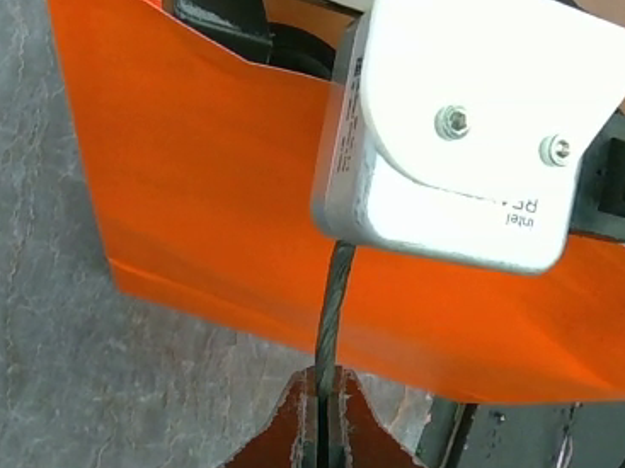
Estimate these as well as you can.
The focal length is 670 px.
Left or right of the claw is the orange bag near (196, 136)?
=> Left
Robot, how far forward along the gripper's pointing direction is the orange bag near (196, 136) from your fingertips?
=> 2.5 inches
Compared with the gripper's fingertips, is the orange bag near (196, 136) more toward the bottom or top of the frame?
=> Top
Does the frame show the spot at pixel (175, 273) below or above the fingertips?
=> Above
